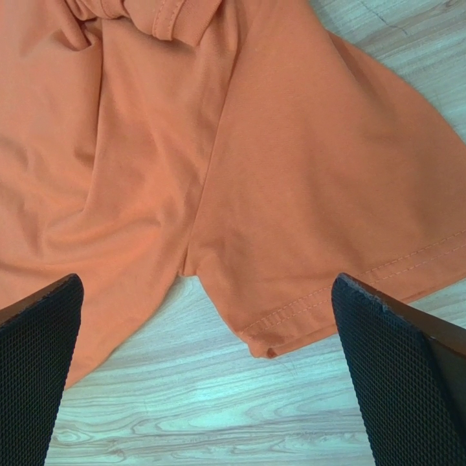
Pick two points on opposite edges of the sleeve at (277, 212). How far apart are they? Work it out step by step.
Actual span: about 16.3 cm
Endpoints: (197, 275), (424, 99)
Span in pixels = sqrt((424 - 197)^2 + (275 - 99)^2) = 287 px
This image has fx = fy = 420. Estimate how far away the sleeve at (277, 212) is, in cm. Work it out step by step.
Depth = focal length * actual span / span in pixels = 420 * 16.3 / 287 = 23.9 cm
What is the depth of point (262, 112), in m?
0.245
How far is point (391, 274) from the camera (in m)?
0.217
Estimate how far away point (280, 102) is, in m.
0.239
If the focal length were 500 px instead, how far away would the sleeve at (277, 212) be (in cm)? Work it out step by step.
Depth = focal length * actual span / span in pixels = 500 * 16.3 / 287 = 28.4 cm
